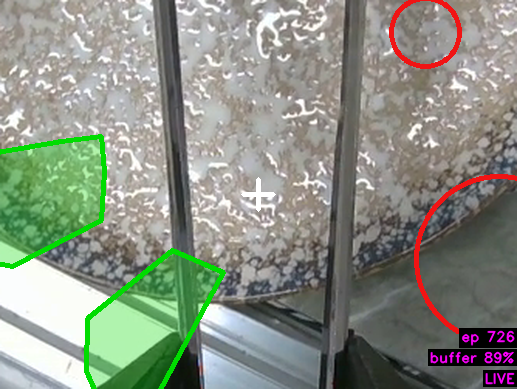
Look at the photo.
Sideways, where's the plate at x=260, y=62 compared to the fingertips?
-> Left: 0.4 centimeters
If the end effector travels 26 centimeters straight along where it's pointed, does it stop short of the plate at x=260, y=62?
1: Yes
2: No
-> 2
